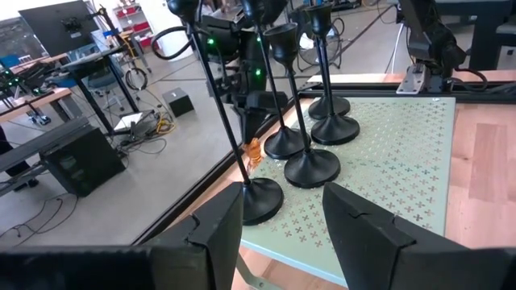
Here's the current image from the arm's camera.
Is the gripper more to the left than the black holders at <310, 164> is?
Yes.
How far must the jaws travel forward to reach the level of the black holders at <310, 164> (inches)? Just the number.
7.3
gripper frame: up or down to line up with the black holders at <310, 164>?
down
